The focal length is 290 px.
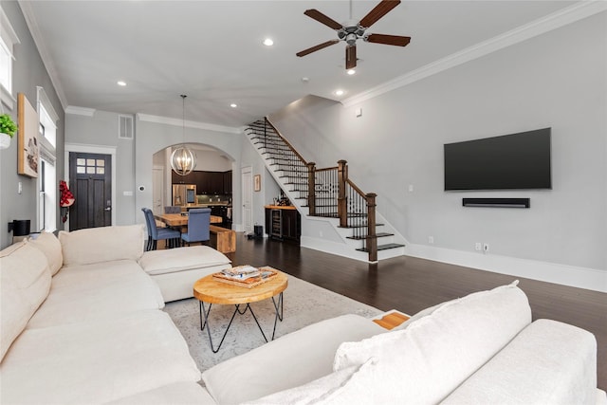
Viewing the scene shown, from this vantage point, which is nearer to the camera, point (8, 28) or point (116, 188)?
point (8, 28)

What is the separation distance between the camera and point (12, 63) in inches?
117

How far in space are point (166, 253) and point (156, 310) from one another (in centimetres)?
173

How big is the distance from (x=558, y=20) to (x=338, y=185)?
4189 millimetres

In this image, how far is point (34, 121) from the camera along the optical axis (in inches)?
143

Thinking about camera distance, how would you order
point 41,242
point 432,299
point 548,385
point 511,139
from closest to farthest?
point 548,385 < point 41,242 < point 432,299 < point 511,139

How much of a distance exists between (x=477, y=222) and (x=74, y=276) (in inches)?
205

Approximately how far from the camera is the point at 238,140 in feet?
30.9

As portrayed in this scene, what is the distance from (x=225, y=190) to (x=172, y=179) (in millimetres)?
2381

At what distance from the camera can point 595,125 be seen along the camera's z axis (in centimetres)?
353

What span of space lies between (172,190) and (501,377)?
1202 centimetres

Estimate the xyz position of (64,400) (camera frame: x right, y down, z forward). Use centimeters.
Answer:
(-83, 69, 102)

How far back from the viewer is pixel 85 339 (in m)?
1.46

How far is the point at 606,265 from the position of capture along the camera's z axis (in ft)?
11.3

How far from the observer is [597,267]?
353cm

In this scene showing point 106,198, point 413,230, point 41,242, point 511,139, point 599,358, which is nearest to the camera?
point 599,358

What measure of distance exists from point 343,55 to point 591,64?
10.3 ft

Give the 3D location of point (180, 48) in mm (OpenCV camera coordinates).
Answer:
(-1856, -2321, 4406)

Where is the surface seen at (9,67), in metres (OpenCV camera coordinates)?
(-2.92, -1.33, 2.89)

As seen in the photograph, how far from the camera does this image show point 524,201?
408 cm

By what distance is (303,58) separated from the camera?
15.5 feet

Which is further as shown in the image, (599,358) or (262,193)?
(262,193)

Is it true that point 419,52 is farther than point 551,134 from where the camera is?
Yes
